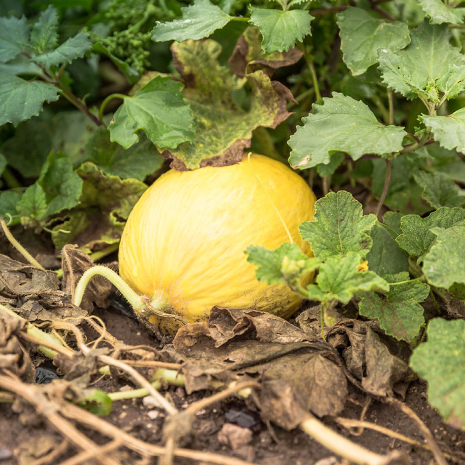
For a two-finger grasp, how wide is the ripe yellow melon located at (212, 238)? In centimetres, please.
15.3 centimetres.
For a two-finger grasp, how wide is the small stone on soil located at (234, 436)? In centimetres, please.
2.6 centimetres.
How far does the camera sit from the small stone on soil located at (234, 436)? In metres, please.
0.618 metres.
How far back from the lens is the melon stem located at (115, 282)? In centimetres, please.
73.5 centimetres.
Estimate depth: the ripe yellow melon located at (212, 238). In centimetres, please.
73.2 centimetres.
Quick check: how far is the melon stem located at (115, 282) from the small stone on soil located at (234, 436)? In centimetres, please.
19.4 centimetres.
